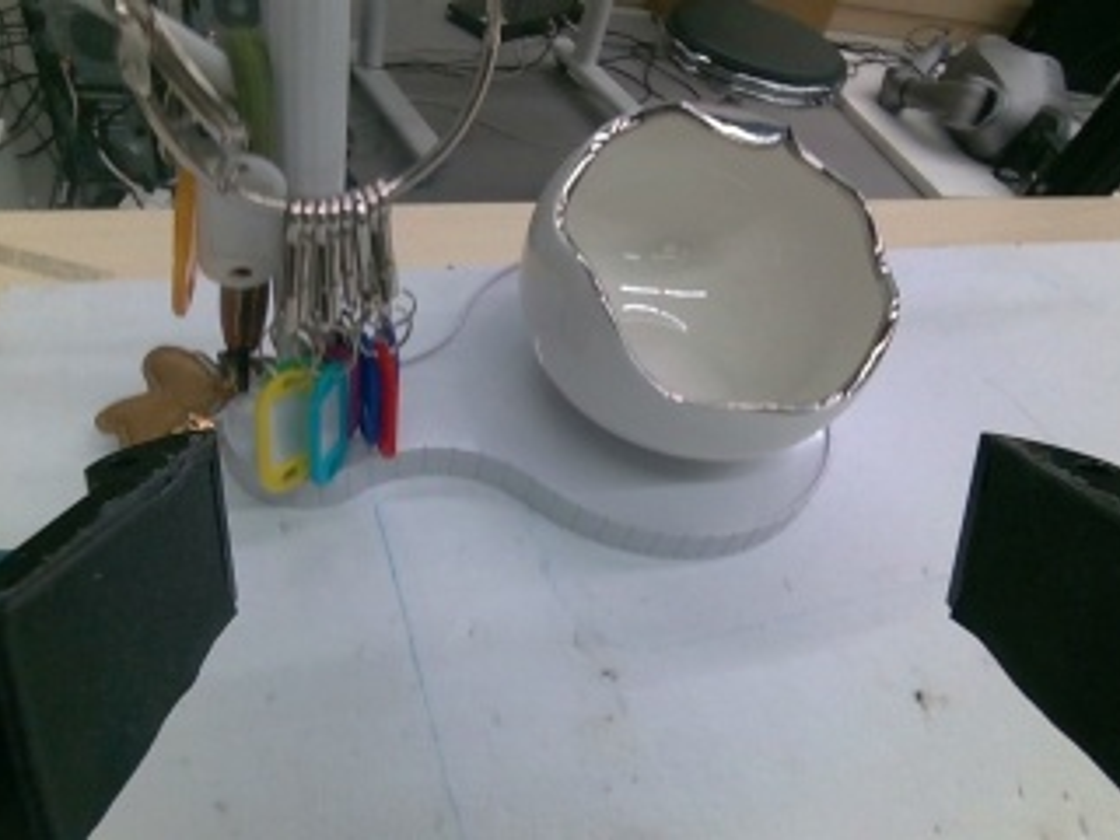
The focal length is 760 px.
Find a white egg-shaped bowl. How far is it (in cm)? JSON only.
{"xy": [708, 292], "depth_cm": 32.7}
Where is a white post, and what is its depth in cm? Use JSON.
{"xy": [309, 89], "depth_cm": 18.0}
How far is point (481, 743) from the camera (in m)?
0.228
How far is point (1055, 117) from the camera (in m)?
1.989
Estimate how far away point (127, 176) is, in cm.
132.8
